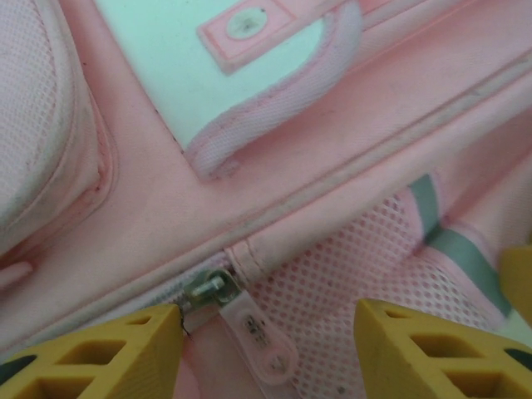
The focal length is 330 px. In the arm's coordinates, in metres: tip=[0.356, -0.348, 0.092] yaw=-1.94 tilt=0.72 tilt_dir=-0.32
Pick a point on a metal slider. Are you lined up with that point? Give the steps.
Metal slider: pixel (208, 289)
Going straight down, the gripper lands at: (266, 313)
Offset right in the picture ≈ -0.017 m
Offset up in the picture ≈ 0.007 m
Picture right, in the arm's axes = (cos(yaw), sin(yaw)) = (cos(-1.94), sin(-1.94)) = (-0.361, -0.933)
Picture up, in the arm's axes = (-sin(yaw), cos(yaw)) = (0.933, -0.361)
Move = offset right · picture right + offset up · picture up = -0.017 · (-0.361, -0.933) + 0.007 · (0.933, -0.361) = (0.013, 0.013) m
New position = tip + move = (0.356, -0.348) + (0.013, 0.013) = (0.369, -0.335) m
Length of the move = √(0.013² + 0.013²) = 0.018 m
Lined up (within 0.02 m)? 0.018 < 0.02, so yes
